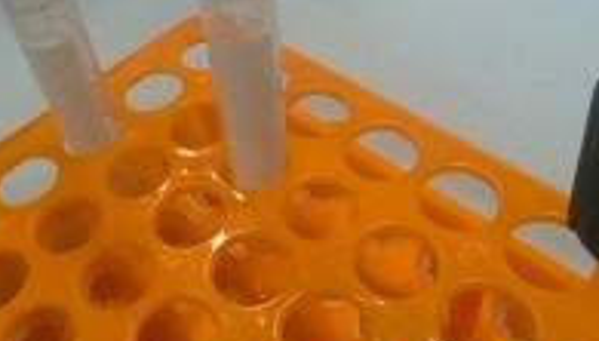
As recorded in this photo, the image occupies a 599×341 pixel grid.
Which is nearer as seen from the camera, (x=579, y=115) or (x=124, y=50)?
(x=579, y=115)

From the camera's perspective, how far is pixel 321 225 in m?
0.166

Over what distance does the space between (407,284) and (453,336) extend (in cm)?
1.5

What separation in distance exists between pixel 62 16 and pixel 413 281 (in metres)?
0.097

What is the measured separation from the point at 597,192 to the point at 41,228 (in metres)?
0.128

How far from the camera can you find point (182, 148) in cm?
18.0

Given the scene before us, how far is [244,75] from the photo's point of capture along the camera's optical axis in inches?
5.64

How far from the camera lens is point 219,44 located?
139 mm

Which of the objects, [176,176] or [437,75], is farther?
[437,75]

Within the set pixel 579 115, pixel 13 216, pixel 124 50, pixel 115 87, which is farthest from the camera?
pixel 124 50

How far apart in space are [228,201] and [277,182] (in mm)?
13

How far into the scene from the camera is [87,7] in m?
0.312

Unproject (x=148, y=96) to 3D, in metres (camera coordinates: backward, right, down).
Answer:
(-0.216, -0.050, -0.024)

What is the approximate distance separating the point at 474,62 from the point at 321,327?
0.480 ft

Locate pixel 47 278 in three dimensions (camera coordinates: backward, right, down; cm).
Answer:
(-15.3, -5.9, 2.5)

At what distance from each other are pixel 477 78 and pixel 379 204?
0.112 meters

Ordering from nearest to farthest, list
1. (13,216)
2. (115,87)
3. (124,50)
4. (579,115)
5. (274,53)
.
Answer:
(274,53)
(13,216)
(115,87)
(579,115)
(124,50)

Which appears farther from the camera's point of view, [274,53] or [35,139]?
[35,139]

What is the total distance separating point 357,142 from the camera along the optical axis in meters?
0.175

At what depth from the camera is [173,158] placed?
17.5 cm

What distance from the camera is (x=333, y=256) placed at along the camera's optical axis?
0.499 ft

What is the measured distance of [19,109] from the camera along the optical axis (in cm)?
26.9

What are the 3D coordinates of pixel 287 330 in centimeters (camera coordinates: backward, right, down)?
(-14.4, -0.3, 3.3)
